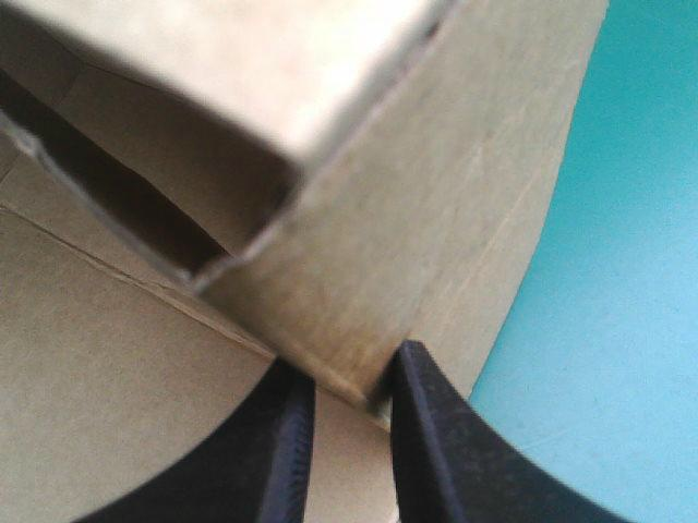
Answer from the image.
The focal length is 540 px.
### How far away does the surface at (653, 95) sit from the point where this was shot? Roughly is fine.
30 cm

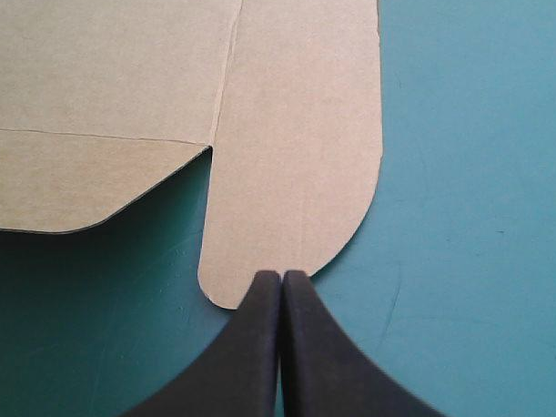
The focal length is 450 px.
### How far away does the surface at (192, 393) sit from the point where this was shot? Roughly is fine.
7 cm

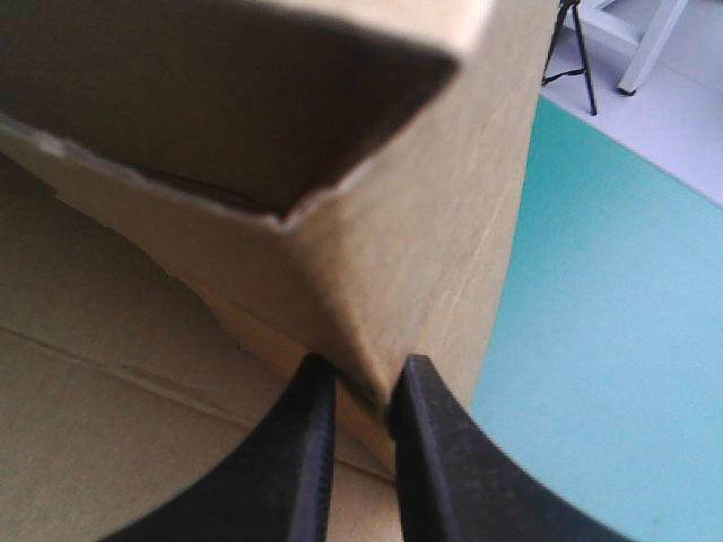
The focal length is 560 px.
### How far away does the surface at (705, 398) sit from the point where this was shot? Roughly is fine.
30 cm

